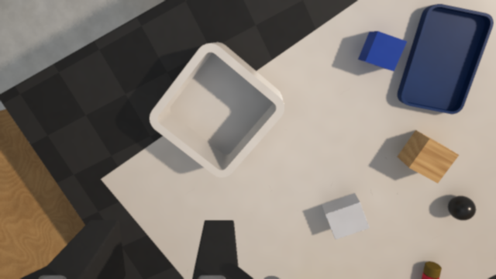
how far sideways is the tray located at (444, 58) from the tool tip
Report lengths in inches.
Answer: Right 8.8in.
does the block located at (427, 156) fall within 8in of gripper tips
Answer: No.
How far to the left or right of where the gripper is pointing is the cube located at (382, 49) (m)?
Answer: Right 0.152m.
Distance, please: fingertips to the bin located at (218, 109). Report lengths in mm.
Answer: 270mm.
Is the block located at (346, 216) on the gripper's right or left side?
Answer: Right.
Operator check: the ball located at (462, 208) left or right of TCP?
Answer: Right.
